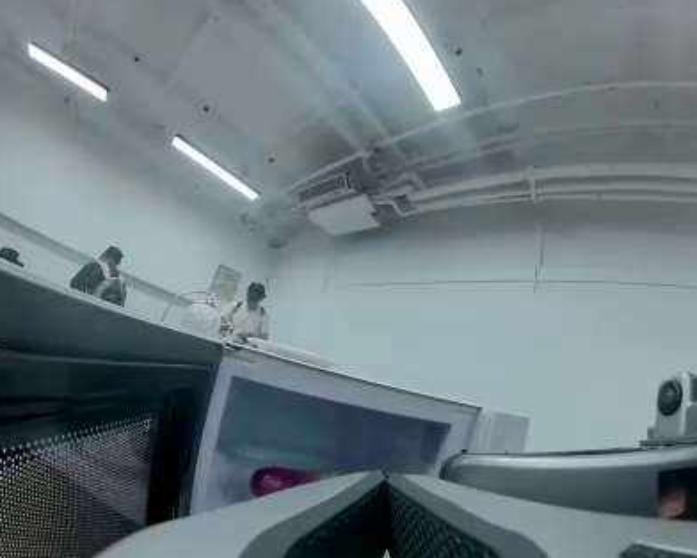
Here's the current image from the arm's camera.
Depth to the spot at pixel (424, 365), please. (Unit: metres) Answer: The camera is 2.150 metres from the spot at pixel (424, 365).
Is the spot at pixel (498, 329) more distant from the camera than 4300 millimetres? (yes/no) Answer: No.
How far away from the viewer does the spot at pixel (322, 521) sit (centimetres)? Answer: I'd estimate 5.7 centimetres.
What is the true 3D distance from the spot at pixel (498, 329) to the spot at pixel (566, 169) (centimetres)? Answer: My estimate is 135.7 centimetres.
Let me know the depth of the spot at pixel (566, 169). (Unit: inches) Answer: The camera is 63.1 inches from the spot at pixel (566, 169).
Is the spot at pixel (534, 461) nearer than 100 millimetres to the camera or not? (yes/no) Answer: Yes.
